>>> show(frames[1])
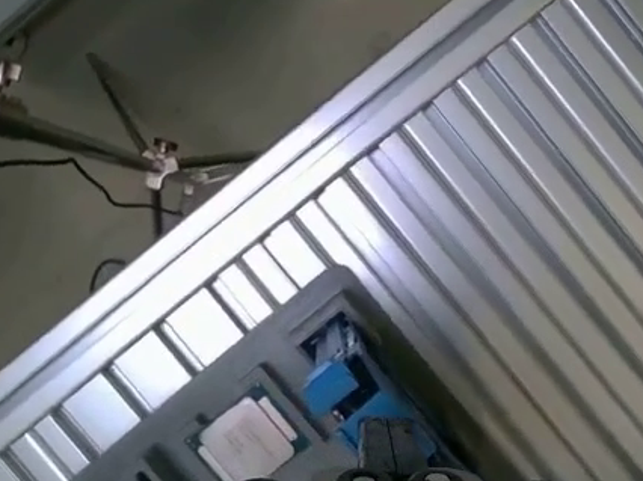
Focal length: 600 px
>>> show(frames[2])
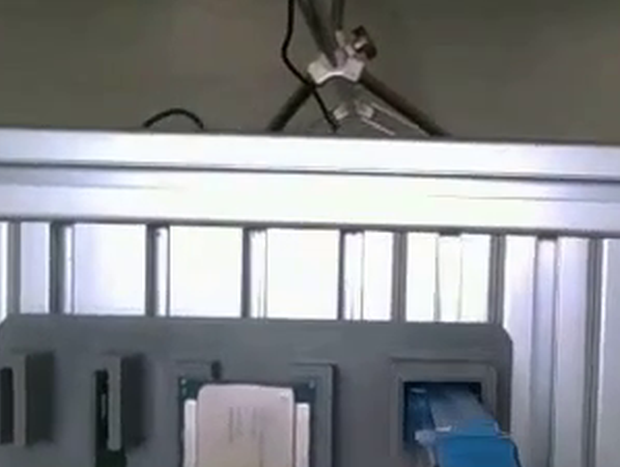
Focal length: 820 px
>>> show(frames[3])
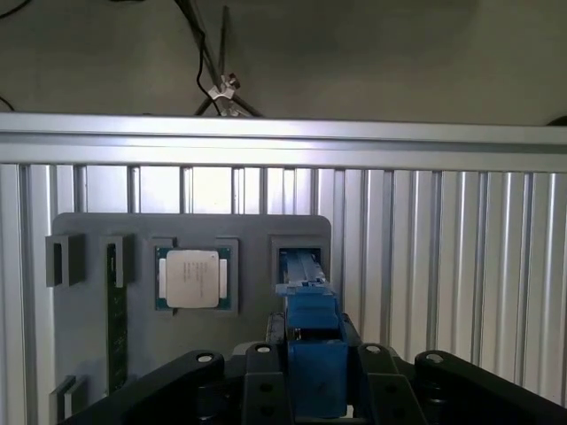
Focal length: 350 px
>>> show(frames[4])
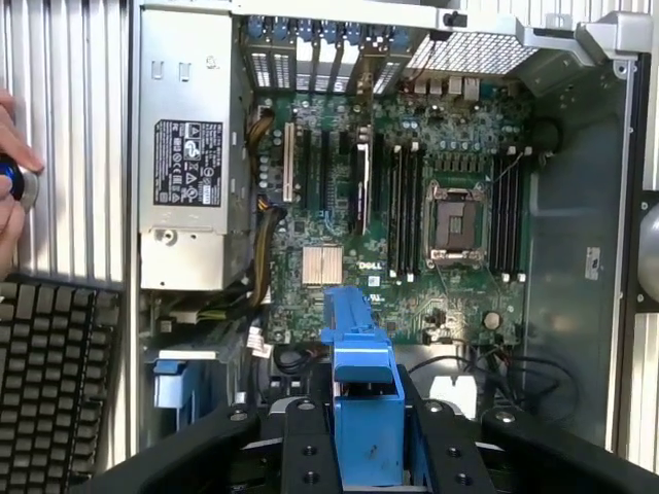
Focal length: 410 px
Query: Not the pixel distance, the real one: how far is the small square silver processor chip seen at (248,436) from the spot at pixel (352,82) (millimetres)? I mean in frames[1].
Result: 205 millimeters.
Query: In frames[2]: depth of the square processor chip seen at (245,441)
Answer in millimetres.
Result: 309 millimeters.
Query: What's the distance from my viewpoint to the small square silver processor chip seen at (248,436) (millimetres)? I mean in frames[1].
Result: 318 millimeters.
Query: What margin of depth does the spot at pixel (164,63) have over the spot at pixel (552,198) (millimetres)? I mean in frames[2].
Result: 896 millimeters.
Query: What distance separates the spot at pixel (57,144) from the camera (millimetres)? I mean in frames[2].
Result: 350 millimeters.
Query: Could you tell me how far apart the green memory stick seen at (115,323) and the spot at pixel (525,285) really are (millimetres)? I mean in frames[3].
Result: 329 millimeters.
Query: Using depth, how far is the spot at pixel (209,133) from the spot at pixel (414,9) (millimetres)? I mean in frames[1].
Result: 466 millimeters.
